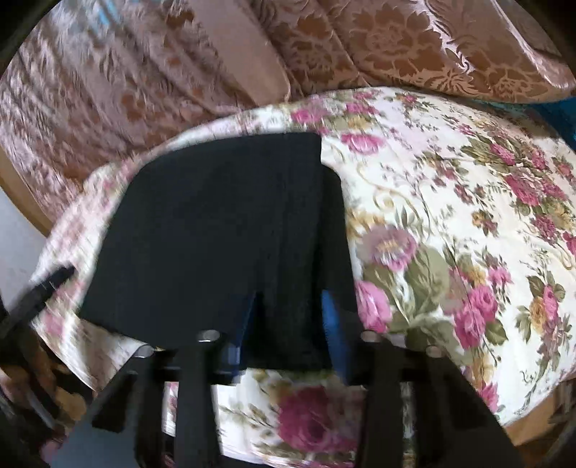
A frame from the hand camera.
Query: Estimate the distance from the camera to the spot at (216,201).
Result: Roughly 17.2 cm
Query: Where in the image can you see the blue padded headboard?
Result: Blue padded headboard not visible
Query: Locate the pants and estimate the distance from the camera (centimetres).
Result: (223,229), 15.9 cm
